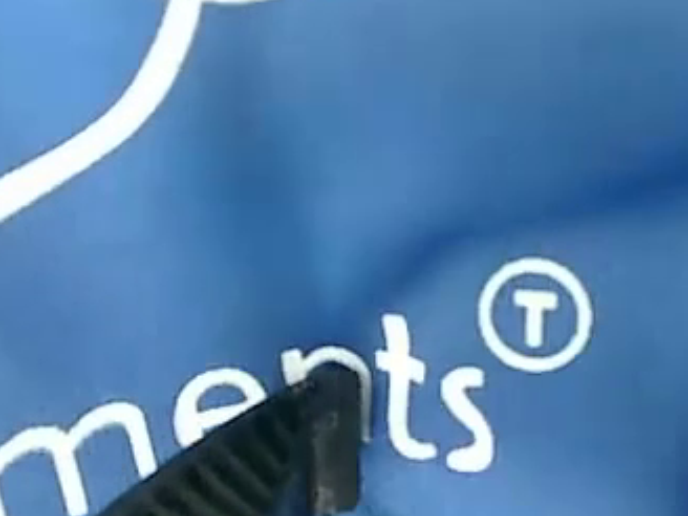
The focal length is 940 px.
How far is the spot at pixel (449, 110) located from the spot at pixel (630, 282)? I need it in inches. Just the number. 1.2
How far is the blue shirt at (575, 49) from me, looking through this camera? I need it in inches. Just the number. 4.1
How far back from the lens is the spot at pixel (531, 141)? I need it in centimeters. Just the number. 10.9
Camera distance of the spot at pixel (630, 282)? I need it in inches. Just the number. 4.4
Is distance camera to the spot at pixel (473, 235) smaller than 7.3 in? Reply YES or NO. YES
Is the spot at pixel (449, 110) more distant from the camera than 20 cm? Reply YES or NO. NO
